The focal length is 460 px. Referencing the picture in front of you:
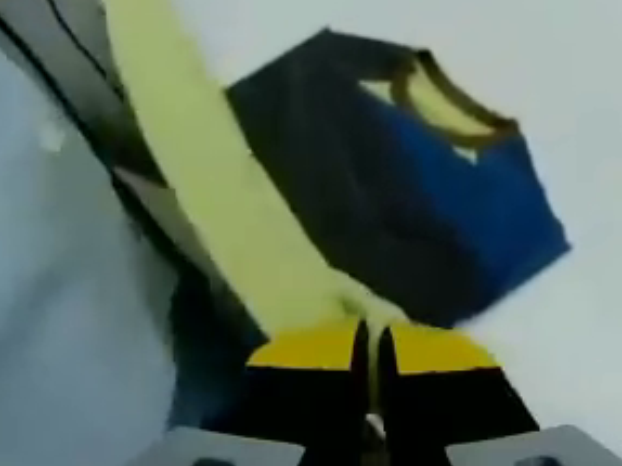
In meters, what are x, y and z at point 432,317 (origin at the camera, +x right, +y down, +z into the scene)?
(0.086, 0.064, 0.326)

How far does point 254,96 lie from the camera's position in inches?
17.61

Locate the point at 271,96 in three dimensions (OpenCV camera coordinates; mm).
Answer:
(-41, -134, 444)

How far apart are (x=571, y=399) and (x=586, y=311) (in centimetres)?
7.2

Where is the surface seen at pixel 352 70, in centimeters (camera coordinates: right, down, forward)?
(4.1, -16.5, 44.6)

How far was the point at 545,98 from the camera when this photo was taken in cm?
39.8

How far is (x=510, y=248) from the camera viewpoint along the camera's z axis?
1.114ft

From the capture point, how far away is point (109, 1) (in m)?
0.260

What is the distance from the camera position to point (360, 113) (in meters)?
0.420

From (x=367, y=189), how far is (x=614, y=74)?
308 millimetres

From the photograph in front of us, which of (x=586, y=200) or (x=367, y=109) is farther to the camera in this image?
(x=367, y=109)

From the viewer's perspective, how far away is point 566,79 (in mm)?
405

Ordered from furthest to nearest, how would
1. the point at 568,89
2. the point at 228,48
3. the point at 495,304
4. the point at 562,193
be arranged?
the point at 228,48, the point at 568,89, the point at 562,193, the point at 495,304

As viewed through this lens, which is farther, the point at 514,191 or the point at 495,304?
the point at 514,191

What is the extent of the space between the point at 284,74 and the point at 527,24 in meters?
0.287

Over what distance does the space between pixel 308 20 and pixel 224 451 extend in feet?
1.674

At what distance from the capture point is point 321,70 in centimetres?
45.2

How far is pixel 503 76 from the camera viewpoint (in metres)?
0.417

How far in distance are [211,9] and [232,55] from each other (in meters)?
0.107

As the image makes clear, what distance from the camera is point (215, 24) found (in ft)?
1.693

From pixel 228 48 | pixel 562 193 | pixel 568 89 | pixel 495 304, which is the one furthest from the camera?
pixel 228 48

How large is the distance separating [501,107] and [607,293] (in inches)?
8.06
